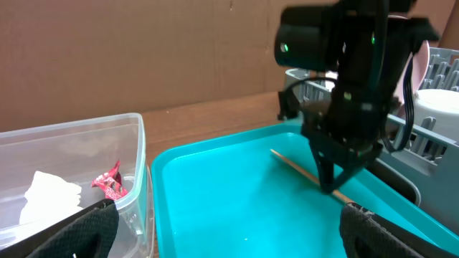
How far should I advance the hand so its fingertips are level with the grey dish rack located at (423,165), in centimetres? 15.7 cm.
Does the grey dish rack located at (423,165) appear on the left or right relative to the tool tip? I'd say right.
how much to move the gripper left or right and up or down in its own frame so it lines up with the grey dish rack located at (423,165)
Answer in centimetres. Go 23.1 cm right and 8.7 cm down.
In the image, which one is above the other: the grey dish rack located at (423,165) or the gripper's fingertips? In the image, the grey dish rack located at (423,165) is above the gripper's fingertips.
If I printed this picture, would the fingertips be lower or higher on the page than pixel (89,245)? In the picture, the fingertips appear higher than pixel (89,245).
